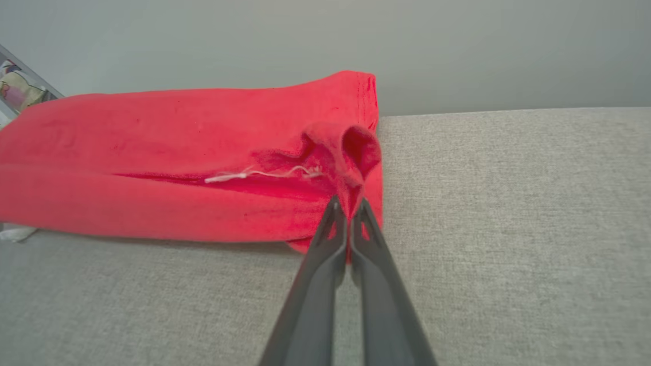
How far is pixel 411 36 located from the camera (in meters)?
0.316

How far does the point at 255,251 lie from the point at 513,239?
0.440ft

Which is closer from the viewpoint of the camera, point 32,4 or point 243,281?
point 243,281

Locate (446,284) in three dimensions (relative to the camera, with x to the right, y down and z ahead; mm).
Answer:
(57, 47, 129)

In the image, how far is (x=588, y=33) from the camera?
10.70 inches

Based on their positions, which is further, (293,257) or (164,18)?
(164,18)

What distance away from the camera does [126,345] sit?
0.141 metres

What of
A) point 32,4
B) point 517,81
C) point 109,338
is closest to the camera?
point 109,338

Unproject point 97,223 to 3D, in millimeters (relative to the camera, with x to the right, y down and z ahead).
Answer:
(-139, 25, 174)

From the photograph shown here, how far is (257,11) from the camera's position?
326 millimetres

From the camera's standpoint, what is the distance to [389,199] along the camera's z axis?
0.162 meters

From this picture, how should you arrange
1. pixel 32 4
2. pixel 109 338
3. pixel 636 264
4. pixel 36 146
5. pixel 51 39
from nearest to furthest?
pixel 636 264 → pixel 109 338 → pixel 36 146 → pixel 32 4 → pixel 51 39

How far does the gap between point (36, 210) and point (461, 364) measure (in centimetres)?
26.2

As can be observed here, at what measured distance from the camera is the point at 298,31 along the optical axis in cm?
33.9

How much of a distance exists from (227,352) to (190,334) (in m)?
0.022

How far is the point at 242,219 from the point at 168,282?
0.055 metres

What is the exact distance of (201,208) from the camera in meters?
0.156

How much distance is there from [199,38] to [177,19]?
3.2cm

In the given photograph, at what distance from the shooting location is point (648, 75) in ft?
0.963

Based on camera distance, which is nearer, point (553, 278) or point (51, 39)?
point (553, 278)

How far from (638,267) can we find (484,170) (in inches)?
3.20

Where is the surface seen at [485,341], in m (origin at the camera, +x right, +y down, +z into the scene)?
(0.067, 0.066, 0.114)

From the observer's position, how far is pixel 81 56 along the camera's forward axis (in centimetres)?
44.4
